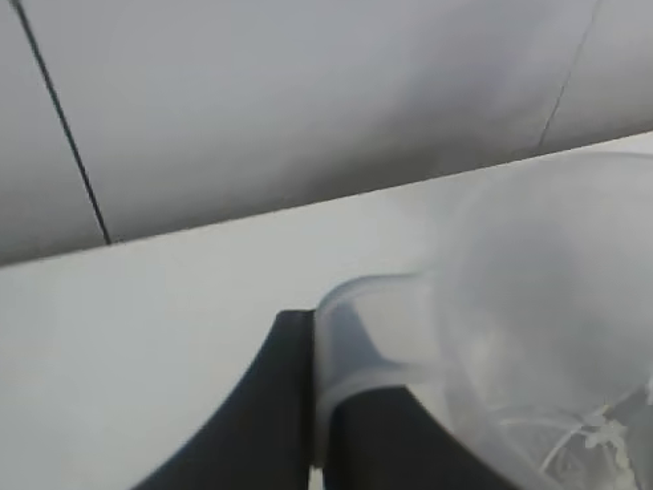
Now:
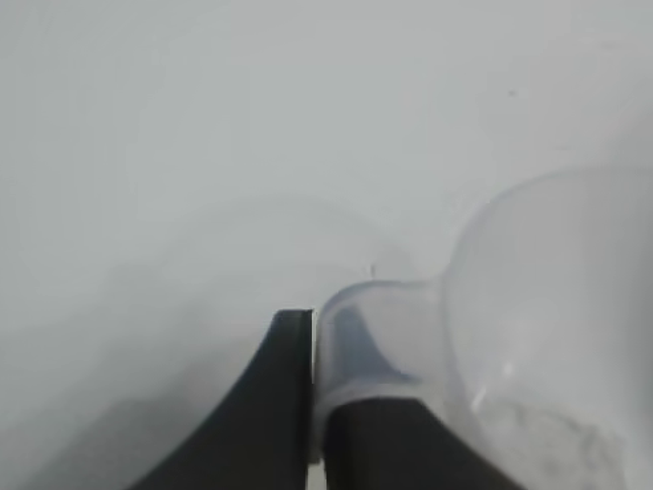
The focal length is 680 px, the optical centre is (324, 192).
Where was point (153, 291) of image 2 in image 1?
out of view
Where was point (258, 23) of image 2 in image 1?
[55, 391]
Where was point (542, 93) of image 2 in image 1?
hidden
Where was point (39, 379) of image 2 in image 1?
out of view
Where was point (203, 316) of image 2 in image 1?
out of view
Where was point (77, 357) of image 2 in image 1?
out of view
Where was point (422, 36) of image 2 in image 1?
[180, 378]
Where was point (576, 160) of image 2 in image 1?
hidden
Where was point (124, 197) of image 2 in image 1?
out of view
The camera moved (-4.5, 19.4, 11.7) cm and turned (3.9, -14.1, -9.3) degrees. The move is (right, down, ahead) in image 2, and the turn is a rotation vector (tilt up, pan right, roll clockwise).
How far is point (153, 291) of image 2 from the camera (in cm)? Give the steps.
In image 1: out of view, so can't triangulate
Estimated depth: about 18.9 cm
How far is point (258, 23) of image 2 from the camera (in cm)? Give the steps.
In image 1: (55, 391)
Lens distortion: small
Without the rotation = (55, 391) rotated by (-3.9, 14.1, 9.3) degrees = (201, 396)
Disparity in y = 396 - 23 = 373 px
Pixels from centre = 396 - 192 = 204 px
Depth = (focal length * move down - pixels from centre * move ahead) / disparity = (680 * 19.4 - 204 * 11.7) / 373 = (13192 - 2386.8) / 373 = 10805.2 / 373 = 29.0 cm
